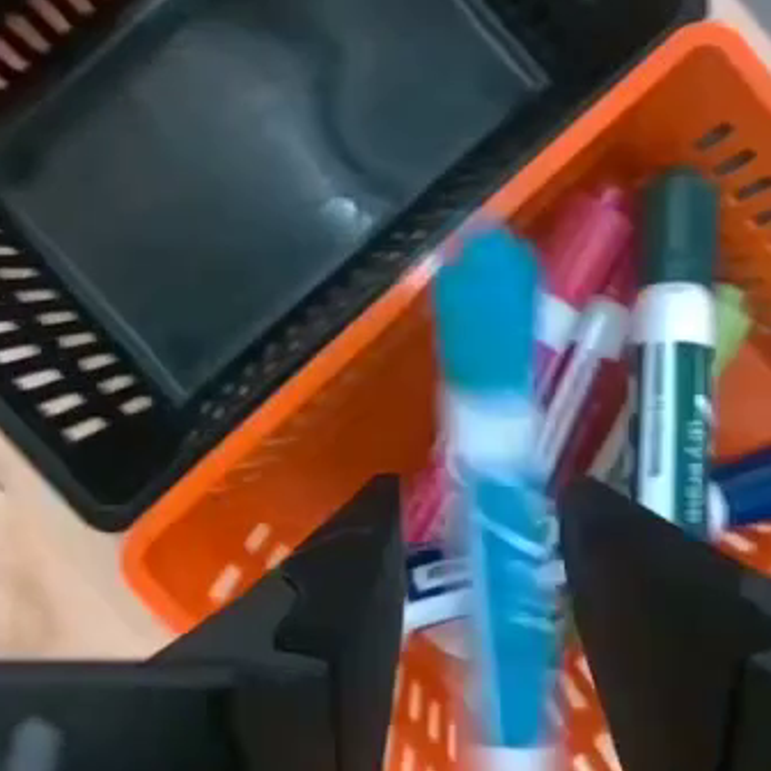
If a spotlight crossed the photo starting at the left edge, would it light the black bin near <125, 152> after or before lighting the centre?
before
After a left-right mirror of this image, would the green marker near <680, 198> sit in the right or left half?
left
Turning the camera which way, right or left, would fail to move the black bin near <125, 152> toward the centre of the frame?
right
